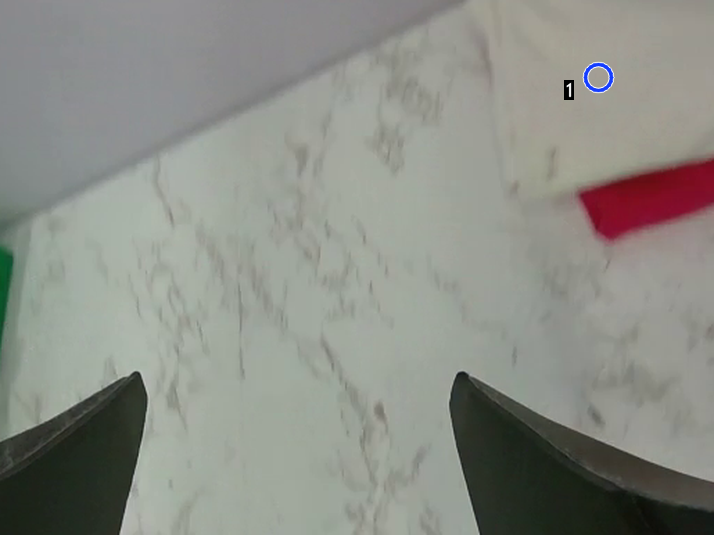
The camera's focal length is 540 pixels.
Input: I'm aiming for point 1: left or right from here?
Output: right
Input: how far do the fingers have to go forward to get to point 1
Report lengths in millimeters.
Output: 220
